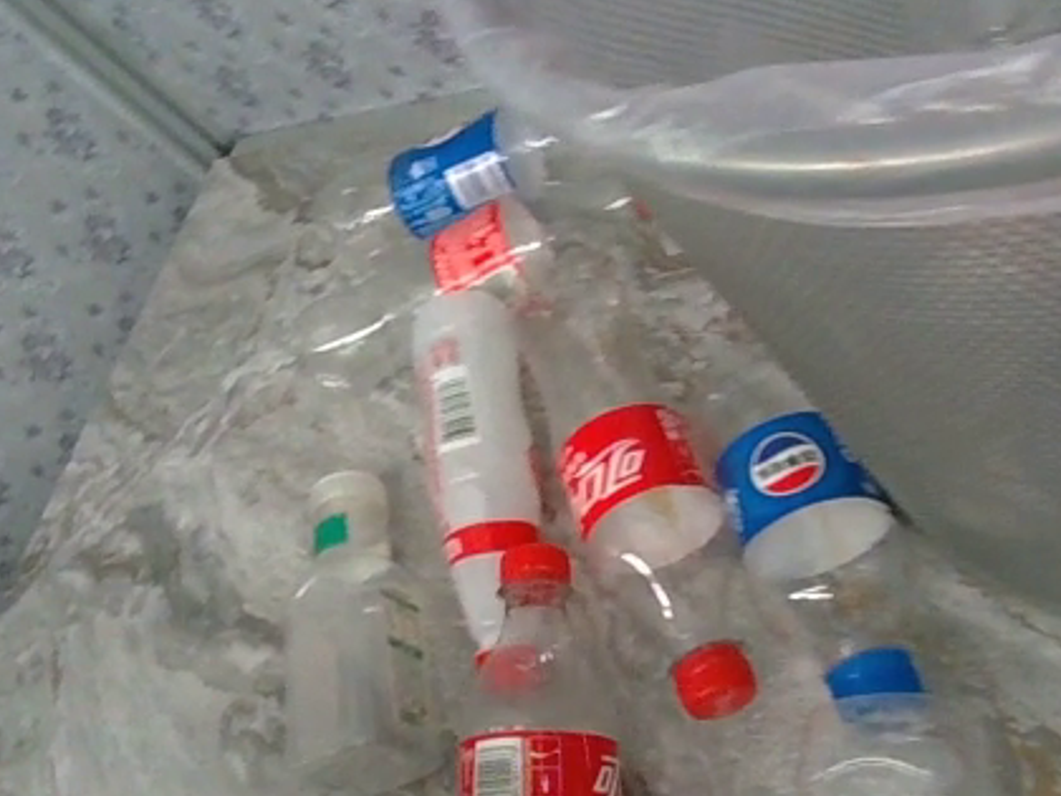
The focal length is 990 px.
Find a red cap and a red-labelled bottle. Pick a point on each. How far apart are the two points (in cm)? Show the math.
Red cap: pixel (713, 678), depth ≈ 37.4 cm
Red-labelled bottle: pixel (539, 761), depth ≈ 37.0 cm
Gap across the image ≈ 7.3 cm
Depth gap = 37.4 - 37.0 = 0.4 cm
Distance = sqrt(gap across the image^2 + depth gap^2) = sqrt(7.3^2 + 0.4^2) = 7.3 cm
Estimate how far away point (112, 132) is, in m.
0.835
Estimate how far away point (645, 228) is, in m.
0.537
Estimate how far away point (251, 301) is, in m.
0.728
